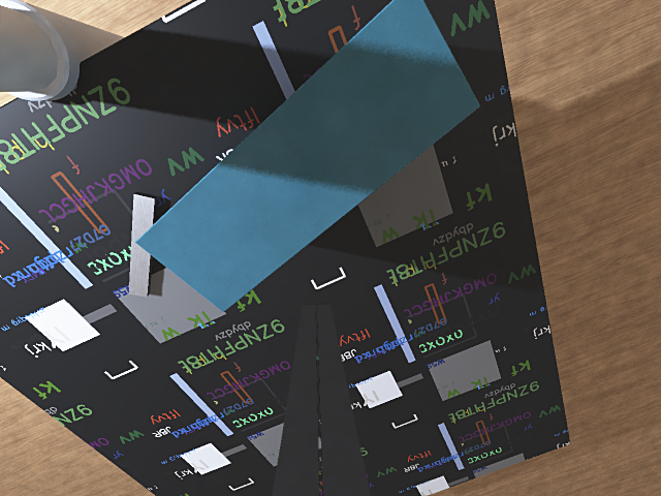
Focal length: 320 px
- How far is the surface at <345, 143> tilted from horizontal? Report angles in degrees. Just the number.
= 0
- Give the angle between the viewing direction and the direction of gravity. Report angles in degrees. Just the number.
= 26
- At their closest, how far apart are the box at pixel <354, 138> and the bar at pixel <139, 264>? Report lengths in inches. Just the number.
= 2
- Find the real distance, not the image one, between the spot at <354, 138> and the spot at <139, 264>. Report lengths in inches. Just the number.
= 14
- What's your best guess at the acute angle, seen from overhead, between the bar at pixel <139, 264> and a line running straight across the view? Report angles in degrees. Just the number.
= 74
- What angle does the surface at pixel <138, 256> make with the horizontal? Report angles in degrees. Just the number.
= 0
